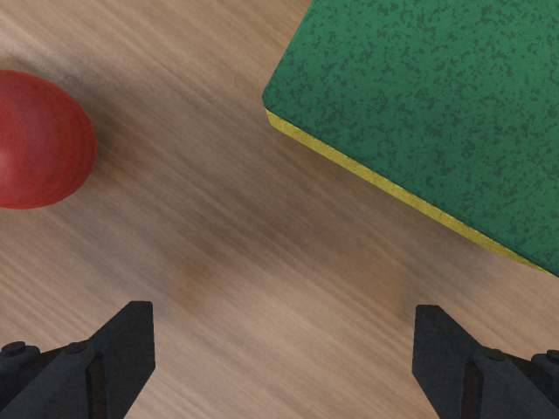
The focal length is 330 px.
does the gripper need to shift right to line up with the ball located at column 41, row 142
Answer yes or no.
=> No
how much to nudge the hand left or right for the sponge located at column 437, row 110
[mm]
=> 40 millimetres to the right
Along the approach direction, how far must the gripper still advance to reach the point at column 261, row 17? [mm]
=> 23 millimetres
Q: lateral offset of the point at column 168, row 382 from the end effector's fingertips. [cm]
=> 4.7 centimetres to the left
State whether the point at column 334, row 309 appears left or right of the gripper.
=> Right
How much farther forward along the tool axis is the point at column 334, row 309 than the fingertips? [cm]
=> 1.9 centimetres
